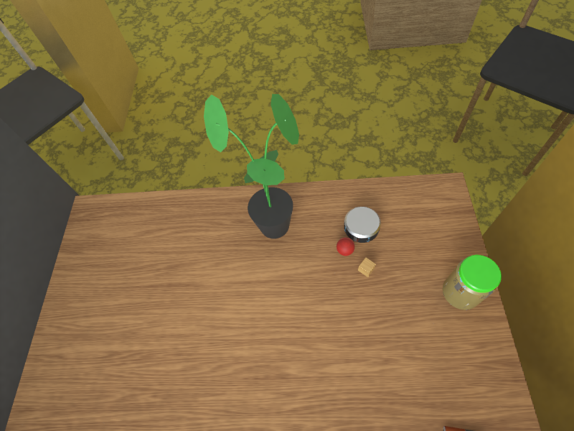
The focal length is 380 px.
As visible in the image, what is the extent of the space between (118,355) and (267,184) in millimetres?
503

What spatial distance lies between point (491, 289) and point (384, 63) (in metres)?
2.053

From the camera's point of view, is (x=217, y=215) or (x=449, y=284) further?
(x=217, y=215)

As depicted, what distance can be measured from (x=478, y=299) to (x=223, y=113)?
596 mm

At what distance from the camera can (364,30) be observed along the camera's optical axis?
2601 millimetres

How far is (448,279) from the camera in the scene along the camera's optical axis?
80.2 cm

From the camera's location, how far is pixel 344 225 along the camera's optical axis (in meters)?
0.927

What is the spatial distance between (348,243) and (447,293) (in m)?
0.232

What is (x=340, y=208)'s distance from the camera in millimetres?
961

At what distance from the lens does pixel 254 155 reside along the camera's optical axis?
2142 millimetres

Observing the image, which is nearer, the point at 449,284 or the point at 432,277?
the point at 449,284

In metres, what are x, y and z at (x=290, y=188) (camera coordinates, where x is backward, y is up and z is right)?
(-1.002, 0.071, 0.008)

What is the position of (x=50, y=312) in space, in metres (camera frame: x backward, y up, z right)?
(-0.886, -0.224, -0.549)

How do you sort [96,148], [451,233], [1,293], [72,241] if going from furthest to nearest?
[96,148], [72,241], [451,233], [1,293]

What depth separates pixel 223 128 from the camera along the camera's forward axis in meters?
0.661

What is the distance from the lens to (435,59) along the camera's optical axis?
2405 mm

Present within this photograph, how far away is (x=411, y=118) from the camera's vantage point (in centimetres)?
218.7
